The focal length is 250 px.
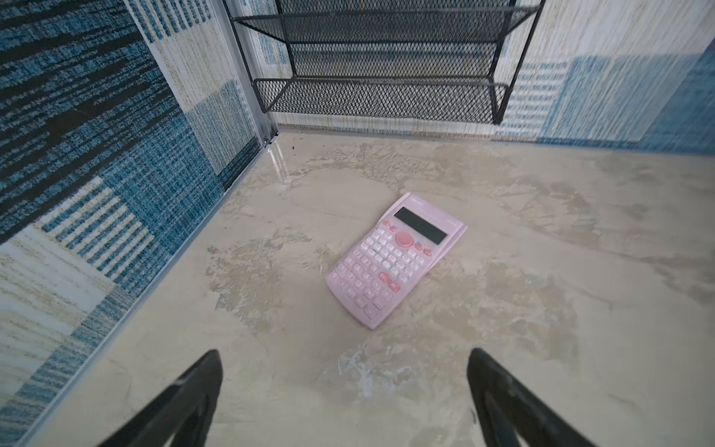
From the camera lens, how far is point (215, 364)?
87 millimetres

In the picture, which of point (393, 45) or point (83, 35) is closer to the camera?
point (83, 35)

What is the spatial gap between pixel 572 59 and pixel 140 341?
1.948 feet

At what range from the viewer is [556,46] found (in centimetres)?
32.4

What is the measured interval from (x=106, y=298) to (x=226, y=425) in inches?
9.32

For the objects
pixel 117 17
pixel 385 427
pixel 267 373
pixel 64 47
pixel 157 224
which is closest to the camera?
pixel 385 427

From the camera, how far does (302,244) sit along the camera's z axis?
0.304 meters

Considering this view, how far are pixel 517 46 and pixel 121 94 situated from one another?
50.4 centimetres

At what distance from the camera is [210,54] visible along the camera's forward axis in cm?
40.5

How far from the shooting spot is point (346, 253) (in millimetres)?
285

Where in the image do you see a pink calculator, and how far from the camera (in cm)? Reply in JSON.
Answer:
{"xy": [394, 263], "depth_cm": 25.9}

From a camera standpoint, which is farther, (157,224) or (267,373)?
(157,224)

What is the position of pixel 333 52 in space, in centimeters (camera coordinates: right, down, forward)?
(-1.8, -24.0, 39.0)

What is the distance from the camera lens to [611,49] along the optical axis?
31.3 cm

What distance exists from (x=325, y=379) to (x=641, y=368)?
24.7 cm

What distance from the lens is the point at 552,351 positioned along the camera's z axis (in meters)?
0.206

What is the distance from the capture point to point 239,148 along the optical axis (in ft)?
1.633

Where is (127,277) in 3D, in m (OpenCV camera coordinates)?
(-0.283, 0.074, 0.324)
